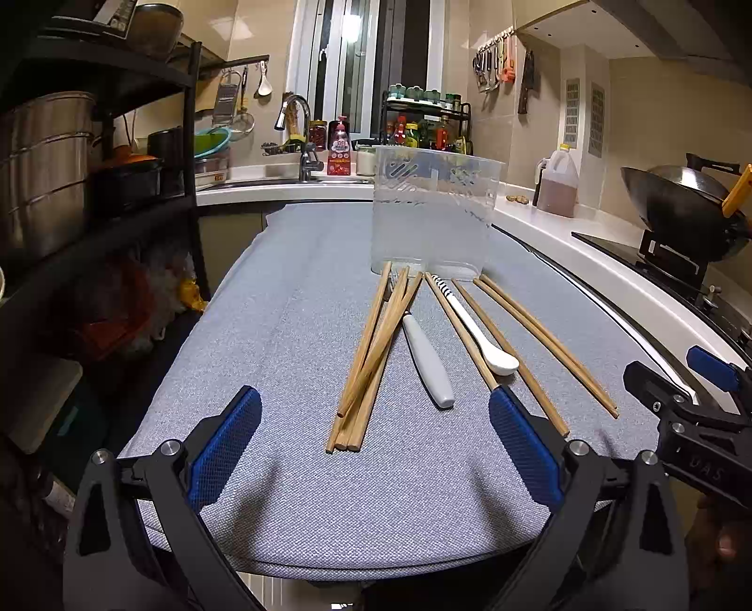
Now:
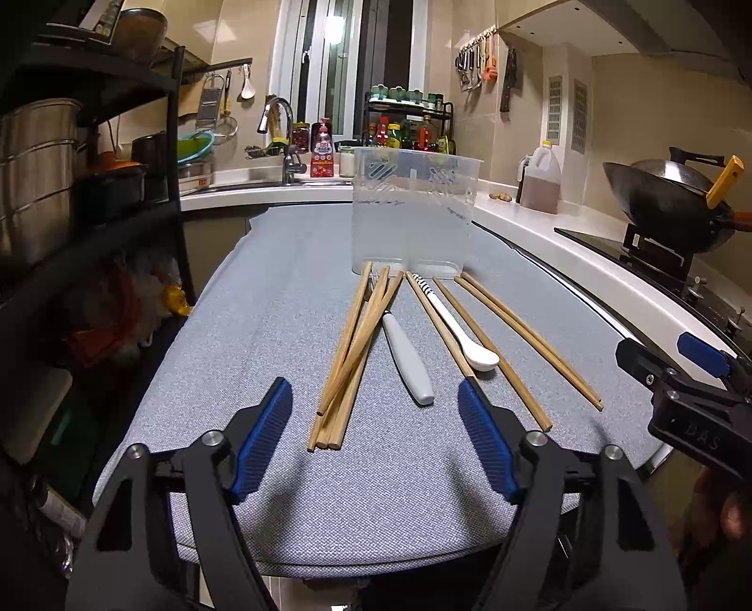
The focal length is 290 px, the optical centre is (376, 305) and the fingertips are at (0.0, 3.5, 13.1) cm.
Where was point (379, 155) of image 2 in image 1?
[399, 155]
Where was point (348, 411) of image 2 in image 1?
[368, 413]
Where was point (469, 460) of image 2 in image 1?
[489, 465]
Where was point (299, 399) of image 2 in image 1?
[317, 400]
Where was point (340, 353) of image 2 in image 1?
[360, 353]
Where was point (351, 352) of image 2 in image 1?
[371, 352]
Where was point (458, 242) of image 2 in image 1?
[478, 244]
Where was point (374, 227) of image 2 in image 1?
[394, 227]
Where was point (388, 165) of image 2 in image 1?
[409, 165]
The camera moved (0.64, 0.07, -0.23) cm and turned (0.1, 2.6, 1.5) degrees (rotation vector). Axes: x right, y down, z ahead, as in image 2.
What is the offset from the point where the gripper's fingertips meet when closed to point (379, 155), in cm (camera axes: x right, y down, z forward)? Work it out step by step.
Same point in image 1: (399, 155)
Lens distortion: too large to triangulate
Depth ≈ 28.4 cm
Right of the camera ≈ 0.4 cm
Down from the camera ≈ -16.2 cm
From the fingertips = (right, down, depth) − fingertips = (0.4, -16.2, 28.4) − (0.0, 3.5, 13.1) = (0.4, -19.7, 15.3) cm
Is that point where the fingertips would close? no
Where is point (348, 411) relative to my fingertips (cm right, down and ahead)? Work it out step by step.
Same point in image 1: (368, 413)
Lens distortion: too large to triangulate
Depth ≈ 16.5 cm
Right of the camera ≈ -1.7 cm
Down from the camera ≈ 6.4 cm
From the fingertips = (right, down, depth) − fingertips = (-1.7, 6.4, 16.5) − (0.0, 3.5, 13.1) = (-1.7, 2.9, 3.4) cm
Is that point where the fingertips would close? no
